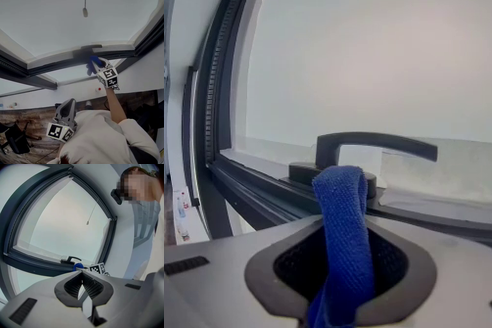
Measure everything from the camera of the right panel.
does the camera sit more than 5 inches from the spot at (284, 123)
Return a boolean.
true
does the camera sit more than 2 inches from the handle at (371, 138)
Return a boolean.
true
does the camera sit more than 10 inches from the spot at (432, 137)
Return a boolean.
false
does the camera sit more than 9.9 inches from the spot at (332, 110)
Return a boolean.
false
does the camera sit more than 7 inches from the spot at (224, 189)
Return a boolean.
true
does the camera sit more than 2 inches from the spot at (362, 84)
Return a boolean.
true
